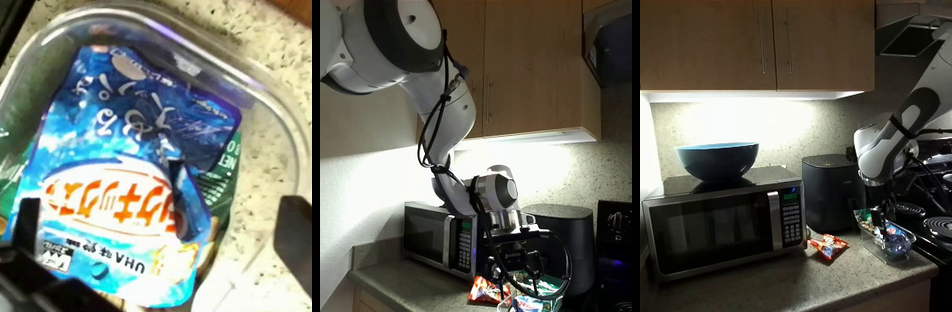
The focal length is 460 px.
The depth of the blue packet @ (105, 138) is 7.1 inches.
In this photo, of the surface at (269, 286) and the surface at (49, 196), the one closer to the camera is the surface at (49, 196).
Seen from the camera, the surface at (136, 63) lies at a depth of 8.0 inches.
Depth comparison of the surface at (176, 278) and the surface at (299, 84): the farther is the surface at (299, 84).
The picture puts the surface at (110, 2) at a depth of 10.0 inches.
